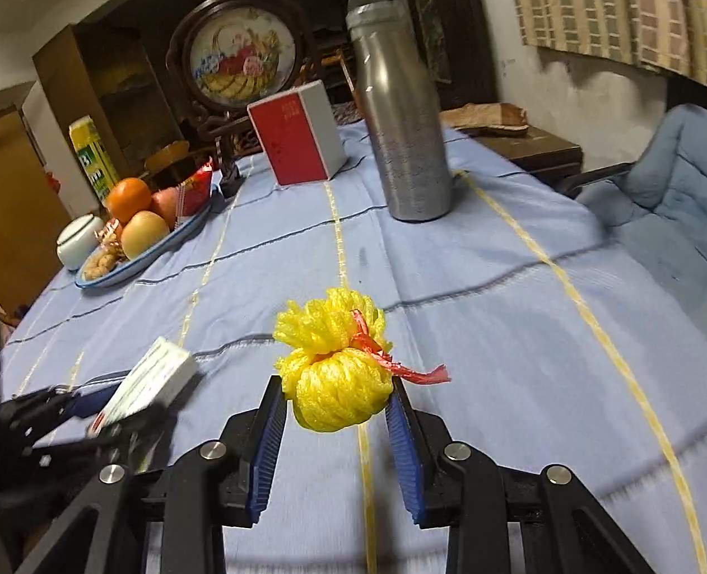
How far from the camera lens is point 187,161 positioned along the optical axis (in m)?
2.115

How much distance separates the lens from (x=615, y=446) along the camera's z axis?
120 mm

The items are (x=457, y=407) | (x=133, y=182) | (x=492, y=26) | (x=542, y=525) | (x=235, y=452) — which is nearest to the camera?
(x=542, y=525)

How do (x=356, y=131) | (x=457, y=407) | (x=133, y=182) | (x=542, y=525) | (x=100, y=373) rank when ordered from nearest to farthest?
(x=542, y=525), (x=457, y=407), (x=100, y=373), (x=133, y=182), (x=356, y=131)

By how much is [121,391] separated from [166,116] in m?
3.427

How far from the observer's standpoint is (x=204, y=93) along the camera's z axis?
1.661 feet

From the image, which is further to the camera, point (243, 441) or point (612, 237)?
point (612, 237)

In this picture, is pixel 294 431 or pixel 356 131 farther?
pixel 356 131

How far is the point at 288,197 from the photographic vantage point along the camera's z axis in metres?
0.483

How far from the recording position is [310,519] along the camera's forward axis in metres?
0.142

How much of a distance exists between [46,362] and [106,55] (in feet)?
10.129

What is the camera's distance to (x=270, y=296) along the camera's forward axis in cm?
30.0

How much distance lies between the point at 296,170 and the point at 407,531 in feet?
1.572

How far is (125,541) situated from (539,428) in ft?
0.574

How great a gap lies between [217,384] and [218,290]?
12.8 centimetres

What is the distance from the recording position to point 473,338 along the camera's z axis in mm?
204

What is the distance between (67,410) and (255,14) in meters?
0.615

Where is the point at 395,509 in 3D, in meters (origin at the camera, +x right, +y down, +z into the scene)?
(0.021, 0.104, 0.137)

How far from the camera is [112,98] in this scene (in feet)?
6.686

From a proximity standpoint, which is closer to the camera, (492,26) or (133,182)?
(133,182)

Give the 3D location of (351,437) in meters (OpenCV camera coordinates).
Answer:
(0.000, 0.082, 0.175)

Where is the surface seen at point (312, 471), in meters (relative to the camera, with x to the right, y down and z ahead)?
(-0.021, 0.098, 0.164)

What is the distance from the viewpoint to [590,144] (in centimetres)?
95.8
